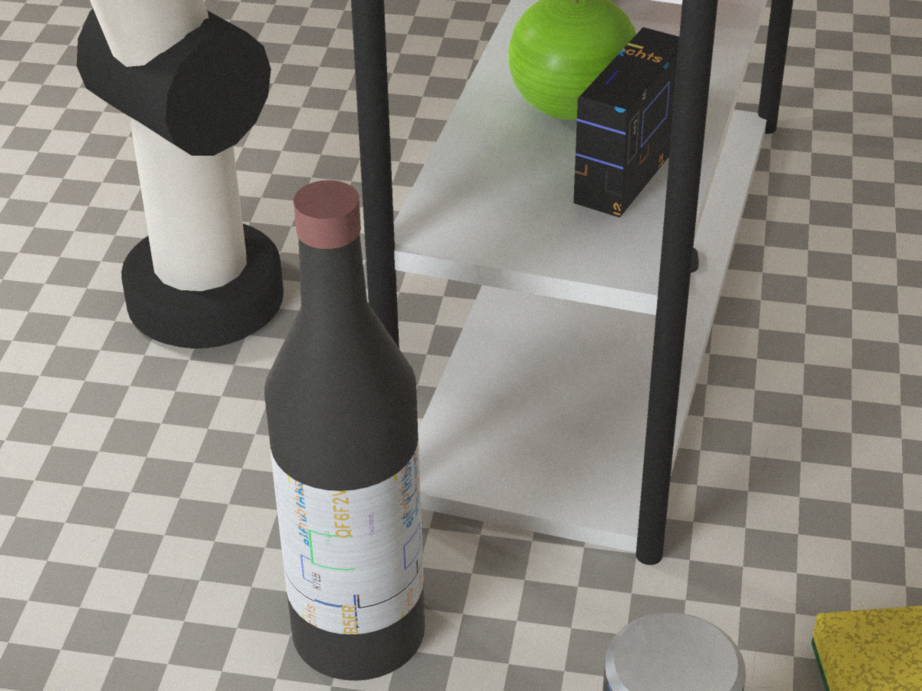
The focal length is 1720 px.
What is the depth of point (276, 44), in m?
1.464
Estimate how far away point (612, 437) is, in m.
1.078
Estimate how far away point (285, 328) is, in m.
1.181
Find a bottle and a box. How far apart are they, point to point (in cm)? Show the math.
Bottle: pixel (345, 457), depth ≈ 83.9 cm
Box: pixel (625, 123), depth ≈ 90.3 cm
Offset in the image plane ≈ 22.3 cm
Depth offset = 90.3 - 83.9 = 6.4 cm
Straight-line distance = √(offset in the image plane² + depth offset²) = √(22.3² + 6.4²) = 23.2 cm
